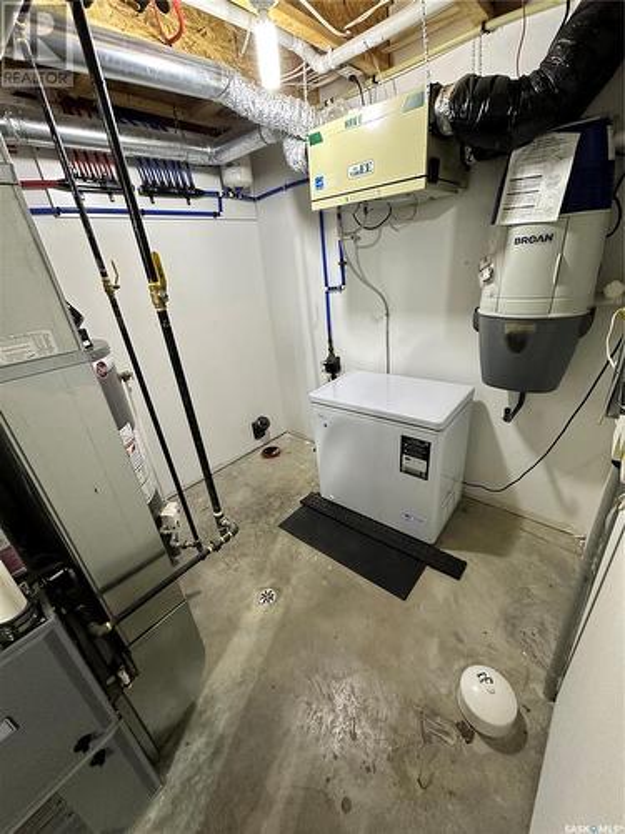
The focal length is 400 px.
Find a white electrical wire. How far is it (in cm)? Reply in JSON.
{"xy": [369, 286], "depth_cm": 211.8}
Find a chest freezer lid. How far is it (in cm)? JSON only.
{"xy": [395, 397], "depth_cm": 185.2}
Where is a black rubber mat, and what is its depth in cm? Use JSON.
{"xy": [389, 536], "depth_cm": 191.5}
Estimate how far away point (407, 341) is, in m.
2.09
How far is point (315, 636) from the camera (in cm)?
155.7
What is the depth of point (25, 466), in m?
0.93
